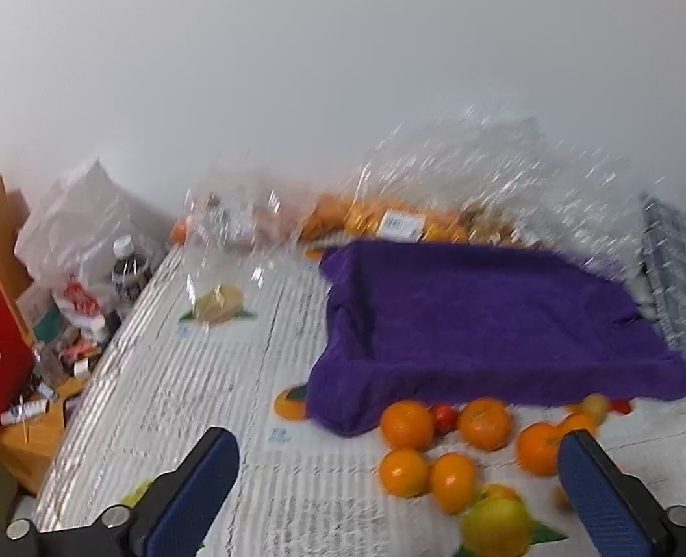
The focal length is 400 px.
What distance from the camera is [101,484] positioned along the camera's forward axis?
0.795 feet

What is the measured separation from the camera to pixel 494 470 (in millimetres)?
255

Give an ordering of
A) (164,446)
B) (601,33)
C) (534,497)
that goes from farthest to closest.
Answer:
(601,33) > (164,446) > (534,497)

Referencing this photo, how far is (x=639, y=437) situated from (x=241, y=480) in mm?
335

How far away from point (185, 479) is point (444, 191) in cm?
53.4

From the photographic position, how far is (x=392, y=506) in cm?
23.7

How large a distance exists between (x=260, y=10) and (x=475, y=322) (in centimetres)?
53.0

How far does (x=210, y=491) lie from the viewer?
0.088 metres

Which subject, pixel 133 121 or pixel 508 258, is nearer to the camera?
pixel 508 258

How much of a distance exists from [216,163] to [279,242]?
24.6cm

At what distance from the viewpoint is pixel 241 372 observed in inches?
13.65

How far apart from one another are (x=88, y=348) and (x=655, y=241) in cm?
93.8

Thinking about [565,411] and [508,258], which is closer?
[565,411]

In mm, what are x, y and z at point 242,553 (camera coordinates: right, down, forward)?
(-72, 173, 208)

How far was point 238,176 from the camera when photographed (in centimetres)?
50.1

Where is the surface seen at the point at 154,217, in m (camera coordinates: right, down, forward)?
(-0.350, -0.118, 0.675)

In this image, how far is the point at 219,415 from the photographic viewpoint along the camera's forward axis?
307 millimetres

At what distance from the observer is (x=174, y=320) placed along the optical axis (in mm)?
410

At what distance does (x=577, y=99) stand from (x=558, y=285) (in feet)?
1.085

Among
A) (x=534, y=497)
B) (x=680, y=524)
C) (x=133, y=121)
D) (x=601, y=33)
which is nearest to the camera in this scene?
(x=680, y=524)

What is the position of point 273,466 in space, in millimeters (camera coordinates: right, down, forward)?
(-54, 135, 266)

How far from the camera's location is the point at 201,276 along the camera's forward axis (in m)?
0.417

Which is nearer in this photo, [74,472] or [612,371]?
[74,472]
